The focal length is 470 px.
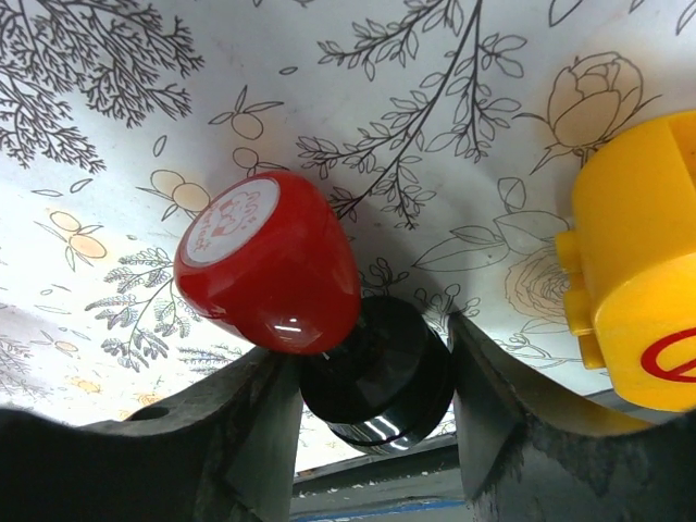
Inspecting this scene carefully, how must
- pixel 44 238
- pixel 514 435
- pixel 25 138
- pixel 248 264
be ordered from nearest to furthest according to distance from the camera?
pixel 514 435
pixel 248 264
pixel 25 138
pixel 44 238

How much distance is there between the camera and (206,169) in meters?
0.112

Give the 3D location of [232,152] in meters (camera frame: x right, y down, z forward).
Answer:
(-0.025, -0.024, 0.107)

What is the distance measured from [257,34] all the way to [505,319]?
0.104 m

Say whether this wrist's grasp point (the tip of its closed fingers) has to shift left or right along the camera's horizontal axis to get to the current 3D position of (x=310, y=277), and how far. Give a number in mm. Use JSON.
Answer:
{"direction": "left", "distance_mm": 17}

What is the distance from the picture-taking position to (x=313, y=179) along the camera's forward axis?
10.9 centimetres

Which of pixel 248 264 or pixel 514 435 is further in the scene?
pixel 248 264

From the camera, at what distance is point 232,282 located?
0.302ft

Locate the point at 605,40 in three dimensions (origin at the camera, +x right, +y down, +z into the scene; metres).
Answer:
(0.042, -0.036, 0.073)

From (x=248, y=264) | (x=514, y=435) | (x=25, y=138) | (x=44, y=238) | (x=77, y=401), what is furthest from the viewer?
(x=77, y=401)

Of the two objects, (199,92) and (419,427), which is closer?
(199,92)

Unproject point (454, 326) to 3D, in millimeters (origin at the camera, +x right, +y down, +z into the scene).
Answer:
(29, 18, 128)

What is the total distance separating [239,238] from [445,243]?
52 millimetres

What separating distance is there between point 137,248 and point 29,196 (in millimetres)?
29

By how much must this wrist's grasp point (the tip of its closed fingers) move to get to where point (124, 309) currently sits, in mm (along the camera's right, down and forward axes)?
(-90, -3, 26)

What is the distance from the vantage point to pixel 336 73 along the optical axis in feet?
0.284

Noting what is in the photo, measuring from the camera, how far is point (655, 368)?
0.090 meters

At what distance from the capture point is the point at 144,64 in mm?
92

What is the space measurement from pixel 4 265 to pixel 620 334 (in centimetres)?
18.2

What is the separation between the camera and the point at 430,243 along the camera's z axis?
11.9 cm

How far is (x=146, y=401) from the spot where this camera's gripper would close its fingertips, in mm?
169

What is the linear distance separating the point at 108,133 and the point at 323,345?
67 mm

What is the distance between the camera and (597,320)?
0.081 meters

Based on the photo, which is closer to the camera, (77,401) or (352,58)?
(352,58)

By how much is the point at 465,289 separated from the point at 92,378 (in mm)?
199

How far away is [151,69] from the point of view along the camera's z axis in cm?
9.3

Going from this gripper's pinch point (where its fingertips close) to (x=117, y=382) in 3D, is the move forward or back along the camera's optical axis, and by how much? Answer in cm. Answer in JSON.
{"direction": "forward", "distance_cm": 8.9}
